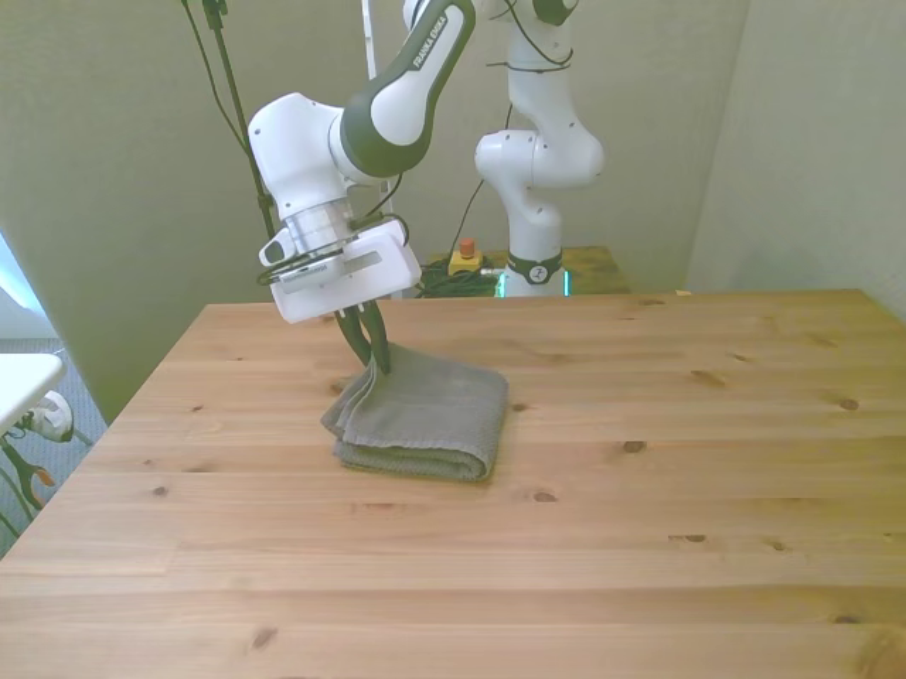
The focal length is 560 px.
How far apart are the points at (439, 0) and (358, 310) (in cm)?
37.4
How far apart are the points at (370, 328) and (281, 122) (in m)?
0.260
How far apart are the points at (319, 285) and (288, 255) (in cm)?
5.2
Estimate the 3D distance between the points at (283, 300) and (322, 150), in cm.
19.7
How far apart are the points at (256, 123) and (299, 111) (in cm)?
4.9
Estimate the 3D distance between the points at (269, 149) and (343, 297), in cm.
18.9
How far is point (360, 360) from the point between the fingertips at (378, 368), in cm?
2.7
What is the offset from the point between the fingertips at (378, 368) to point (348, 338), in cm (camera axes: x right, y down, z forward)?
-3.7, -3.9, -1.5
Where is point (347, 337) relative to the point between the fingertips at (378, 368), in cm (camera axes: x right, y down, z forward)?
-3.8, -4.1, -1.5
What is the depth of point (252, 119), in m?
0.631
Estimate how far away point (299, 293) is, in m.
0.715
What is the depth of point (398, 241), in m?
0.659
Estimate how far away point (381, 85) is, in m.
0.594
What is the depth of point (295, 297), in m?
0.719
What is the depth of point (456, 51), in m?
0.650
